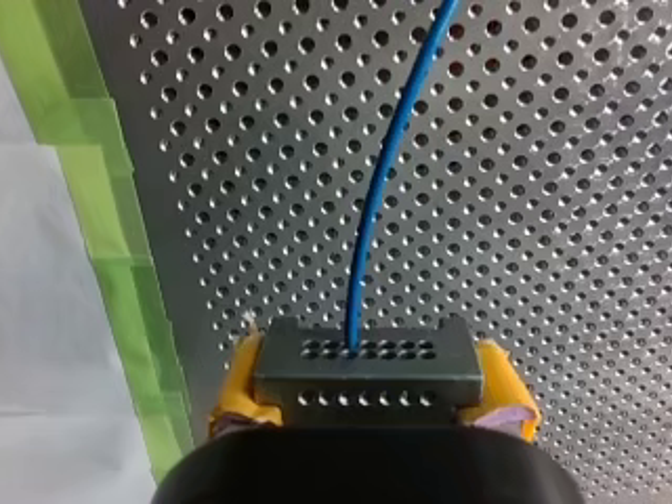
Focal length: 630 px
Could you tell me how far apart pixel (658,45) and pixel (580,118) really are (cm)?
5.4
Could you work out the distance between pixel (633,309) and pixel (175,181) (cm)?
33.0
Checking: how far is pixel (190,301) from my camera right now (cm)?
44.5
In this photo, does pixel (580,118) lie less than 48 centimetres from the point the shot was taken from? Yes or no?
Yes.
